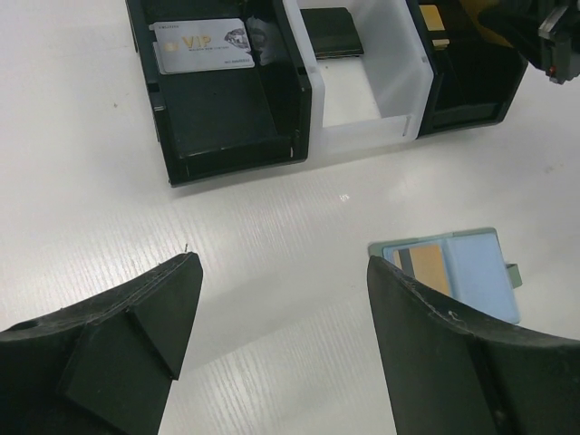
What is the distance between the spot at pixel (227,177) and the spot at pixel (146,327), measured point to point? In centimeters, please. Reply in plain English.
Approximately 23.8 centimetres.

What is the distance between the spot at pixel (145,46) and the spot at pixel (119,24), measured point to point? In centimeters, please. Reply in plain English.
Approximately 10.7 centimetres.

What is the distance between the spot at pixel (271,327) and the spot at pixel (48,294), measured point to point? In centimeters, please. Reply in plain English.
Approximately 17.7 centimetres.

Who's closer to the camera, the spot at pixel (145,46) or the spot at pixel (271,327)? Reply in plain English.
The spot at pixel (145,46) sits closer.

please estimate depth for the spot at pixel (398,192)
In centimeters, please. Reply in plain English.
Its depth is about 36.6 centimetres.

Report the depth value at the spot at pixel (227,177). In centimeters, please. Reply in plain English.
About 32.2 centimetres.

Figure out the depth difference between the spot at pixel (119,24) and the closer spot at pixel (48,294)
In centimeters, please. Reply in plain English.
The spot at pixel (119,24) sits 5.9 centimetres further back.

